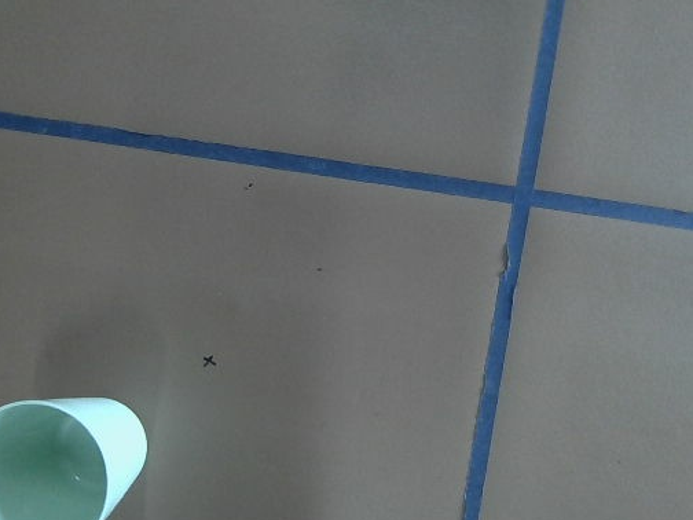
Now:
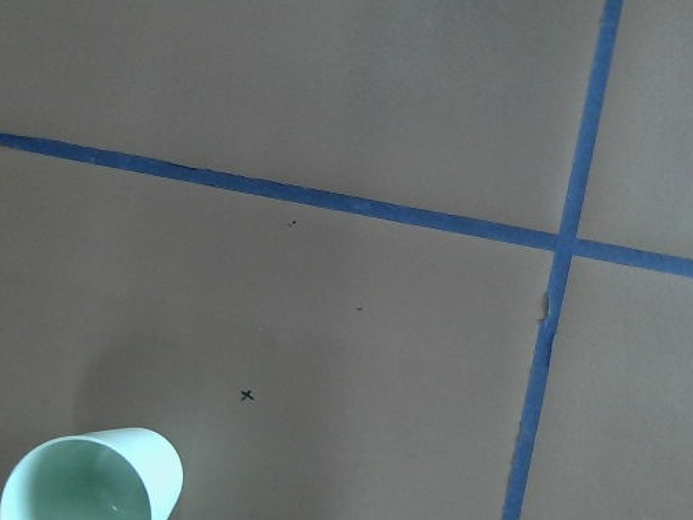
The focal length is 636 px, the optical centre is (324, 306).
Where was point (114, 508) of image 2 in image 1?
[77, 478]
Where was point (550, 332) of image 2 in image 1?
[511, 284]
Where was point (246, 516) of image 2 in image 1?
[214, 483]
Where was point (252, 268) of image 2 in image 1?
[209, 233]
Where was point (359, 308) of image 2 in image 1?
[319, 269]
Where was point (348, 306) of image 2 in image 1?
[308, 267]
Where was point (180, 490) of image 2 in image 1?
[145, 459]
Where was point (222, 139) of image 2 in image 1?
[173, 104]
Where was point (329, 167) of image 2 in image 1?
[283, 127]
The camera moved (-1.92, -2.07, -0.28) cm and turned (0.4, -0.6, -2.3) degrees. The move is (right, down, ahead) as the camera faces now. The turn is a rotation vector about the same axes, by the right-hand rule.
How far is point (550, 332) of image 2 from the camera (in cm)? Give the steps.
Same point in image 1: (511, 284)
Lens distortion: small
Without the rotation = (511, 284) rotated by (-0.4, 0.6, 2.3) degrees = (519, 296)
Parallax in y = 296 - 332 = -36 px
Pixels from centre = 296 - 306 = -10 px
Depth = (focal length × move down - pixels from centre × move ahead) / parallax = (636 × (-2.07) - (-10) × (-0.28)) / (-36) = (-1316.52 - 2.8) / (-36) = -1319.32 / (-36) = 36.6 cm
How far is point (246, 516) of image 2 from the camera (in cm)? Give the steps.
Same point in image 1: (214, 483)
Lens distortion: small
Without the rotation = (214, 483) rotated by (-0.4, 0.6, 2.3) degrees = (214, 483)
Parallax in y = 483 - 516 = -33 px
Pixels from centre = 483 - 306 = 177 px
Depth = (focal length × move down - pixels from centre × move ahead) / parallax = (636 × (-2.07) - 177 × (-0.28)) / (-33) = (-1316.52 - (-49.56)) / (-33) = -1266.96 / (-33) = 38.4 cm
